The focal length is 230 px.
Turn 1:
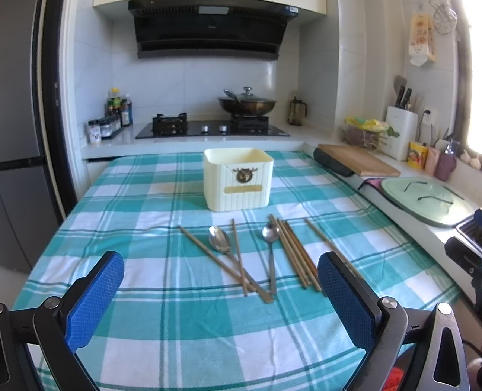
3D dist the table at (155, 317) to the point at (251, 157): 18.8 in
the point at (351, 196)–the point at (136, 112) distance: 52.0 in
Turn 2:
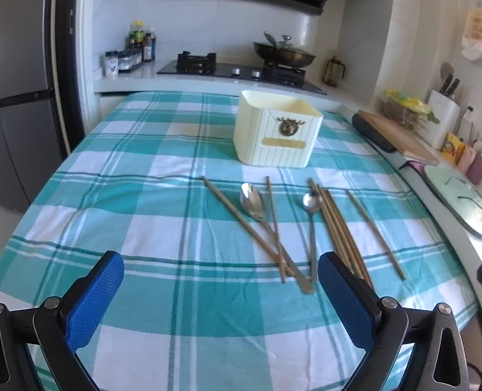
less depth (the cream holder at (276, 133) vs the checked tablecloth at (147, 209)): the checked tablecloth
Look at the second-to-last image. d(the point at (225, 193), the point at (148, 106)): 43.5 in
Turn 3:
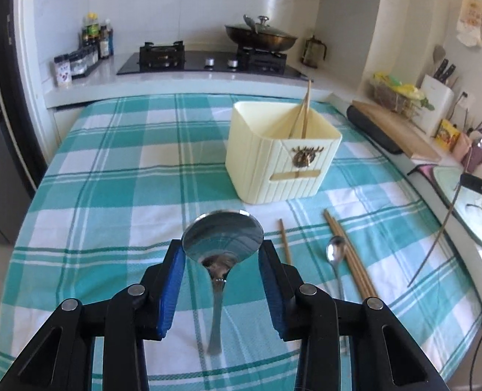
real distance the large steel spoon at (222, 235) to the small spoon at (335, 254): 10.2 in
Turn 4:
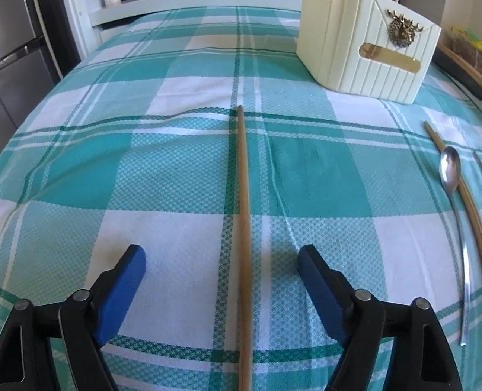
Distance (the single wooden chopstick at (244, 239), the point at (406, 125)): 8.9 in
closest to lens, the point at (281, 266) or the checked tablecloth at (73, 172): the point at (281, 266)
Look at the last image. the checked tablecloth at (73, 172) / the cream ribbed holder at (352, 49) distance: 11.0 in
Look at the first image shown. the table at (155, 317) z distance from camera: 11.2 in
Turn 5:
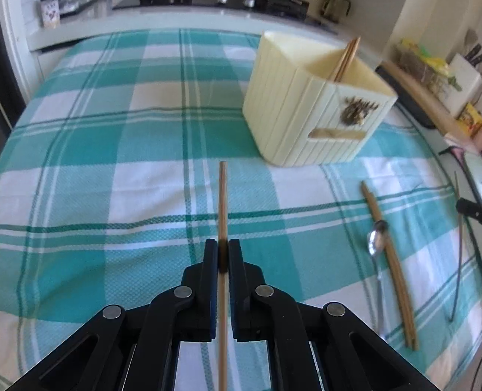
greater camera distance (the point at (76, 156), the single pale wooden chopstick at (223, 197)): the point at (76, 156)
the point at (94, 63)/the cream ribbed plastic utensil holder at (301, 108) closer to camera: the cream ribbed plastic utensil holder at (301, 108)
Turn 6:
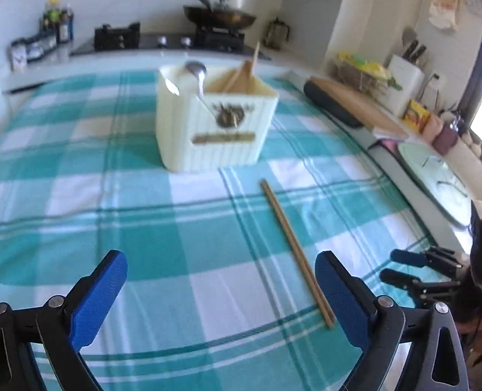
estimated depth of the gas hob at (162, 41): 24.7 in
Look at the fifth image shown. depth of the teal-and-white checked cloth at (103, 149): 9.2 in
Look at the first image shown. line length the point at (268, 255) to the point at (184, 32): 48.9 in
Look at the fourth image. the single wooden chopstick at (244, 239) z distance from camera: 4.9 in
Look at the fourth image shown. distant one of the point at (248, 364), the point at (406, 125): the point at (406, 125)
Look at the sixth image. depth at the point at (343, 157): 19.0 in
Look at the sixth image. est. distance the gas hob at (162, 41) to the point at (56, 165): 23.7 in
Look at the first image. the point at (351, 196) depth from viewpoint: 26.3 in
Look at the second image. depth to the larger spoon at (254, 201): 14.1 in
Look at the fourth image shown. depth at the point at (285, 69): 9.7 in
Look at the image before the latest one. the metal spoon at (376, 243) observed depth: 9.2 in
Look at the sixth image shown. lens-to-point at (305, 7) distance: 32.7 in
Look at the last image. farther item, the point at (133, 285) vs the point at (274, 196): the point at (274, 196)
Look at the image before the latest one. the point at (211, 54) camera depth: 16.3 in
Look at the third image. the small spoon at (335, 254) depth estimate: 12.3 in
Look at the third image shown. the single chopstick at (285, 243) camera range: 12.9 in
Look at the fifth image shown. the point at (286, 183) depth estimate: 10.5 in
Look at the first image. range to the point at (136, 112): 51.4 in
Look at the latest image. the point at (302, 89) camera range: 27.6 in
